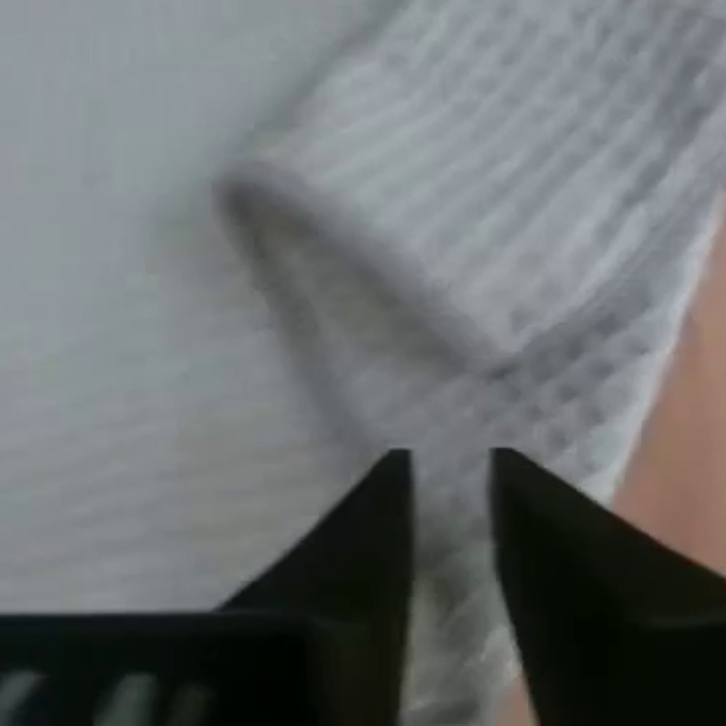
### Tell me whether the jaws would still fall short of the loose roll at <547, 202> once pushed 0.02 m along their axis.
Yes.

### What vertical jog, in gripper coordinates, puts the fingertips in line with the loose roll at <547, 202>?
Up by 0.041 m.

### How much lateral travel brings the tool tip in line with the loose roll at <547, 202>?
Right by 0.019 m.

